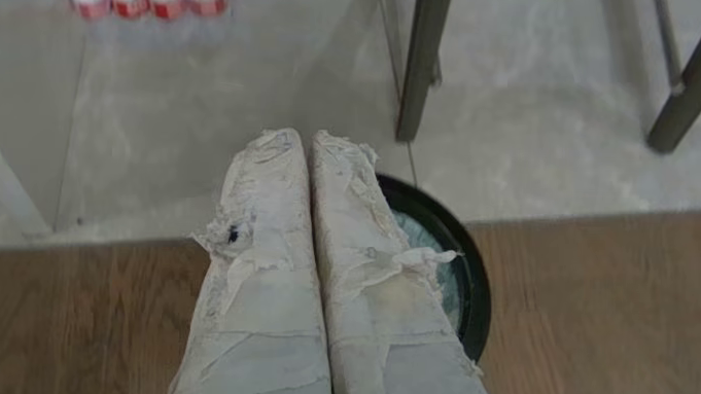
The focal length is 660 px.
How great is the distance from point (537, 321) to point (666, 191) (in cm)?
27.6

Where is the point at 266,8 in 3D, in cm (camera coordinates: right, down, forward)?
(-14.8, -32.3, 113.2)

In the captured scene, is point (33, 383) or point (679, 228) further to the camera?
point (679, 228)

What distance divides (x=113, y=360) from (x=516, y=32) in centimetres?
80.1

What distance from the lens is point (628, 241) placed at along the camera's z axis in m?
0.925

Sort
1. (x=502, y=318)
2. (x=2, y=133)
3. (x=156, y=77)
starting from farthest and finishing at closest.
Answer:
(x=156, y=77) > (x=502, y=318) > (x=2, y=133)

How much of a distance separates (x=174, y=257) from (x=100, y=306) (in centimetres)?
11.4

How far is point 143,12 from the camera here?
1010 millimetres

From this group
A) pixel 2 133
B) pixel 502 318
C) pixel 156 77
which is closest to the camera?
pixel 2 133

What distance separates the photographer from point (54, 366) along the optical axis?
775mm

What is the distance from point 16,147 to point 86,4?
324mm

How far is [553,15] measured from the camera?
115.1cm

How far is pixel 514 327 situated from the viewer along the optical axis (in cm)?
85.2

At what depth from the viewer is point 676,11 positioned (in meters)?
1.176

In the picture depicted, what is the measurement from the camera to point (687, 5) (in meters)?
1.183

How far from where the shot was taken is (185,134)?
97.5 centimetres

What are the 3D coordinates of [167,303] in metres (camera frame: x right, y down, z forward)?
(-0.236, 0.138, 0.829)

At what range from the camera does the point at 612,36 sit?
3.703 feet

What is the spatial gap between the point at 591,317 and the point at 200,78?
2.131 feet

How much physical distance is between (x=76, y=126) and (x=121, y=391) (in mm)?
423

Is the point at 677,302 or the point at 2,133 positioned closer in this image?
the point at 2,133

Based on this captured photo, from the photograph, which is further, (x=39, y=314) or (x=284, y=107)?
(x=284, y=107)

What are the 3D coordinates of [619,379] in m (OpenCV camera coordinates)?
(0.307, 0.213, 0.832)
